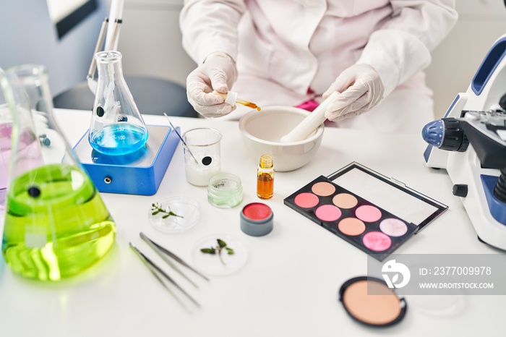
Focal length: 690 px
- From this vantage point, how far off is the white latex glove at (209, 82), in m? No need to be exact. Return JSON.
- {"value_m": 0.97}
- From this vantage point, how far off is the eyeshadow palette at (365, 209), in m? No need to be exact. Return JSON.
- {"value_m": 0.81}
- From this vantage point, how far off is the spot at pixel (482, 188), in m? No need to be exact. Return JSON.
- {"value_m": 0.79}
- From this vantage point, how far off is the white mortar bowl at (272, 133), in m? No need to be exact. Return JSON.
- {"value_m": 0.94}
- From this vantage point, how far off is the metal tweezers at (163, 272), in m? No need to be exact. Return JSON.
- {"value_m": 0.73}
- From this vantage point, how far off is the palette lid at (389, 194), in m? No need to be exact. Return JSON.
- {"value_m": 0.84}
